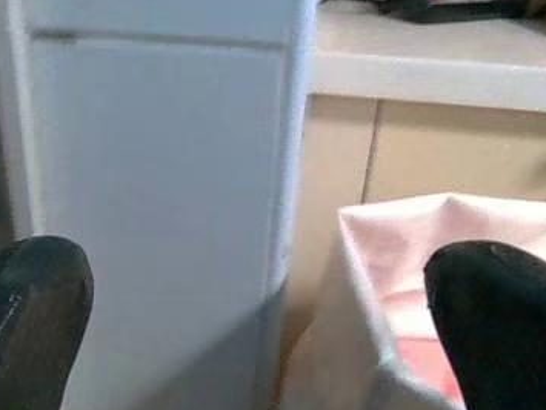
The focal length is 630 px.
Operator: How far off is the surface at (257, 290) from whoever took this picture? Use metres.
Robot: Approximately 0.343 m.
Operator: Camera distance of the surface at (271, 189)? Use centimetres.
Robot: Approximately 31.2 cm.
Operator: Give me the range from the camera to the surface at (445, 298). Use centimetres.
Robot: Approximately 10.0 cm.
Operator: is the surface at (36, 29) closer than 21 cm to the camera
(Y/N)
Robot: N.
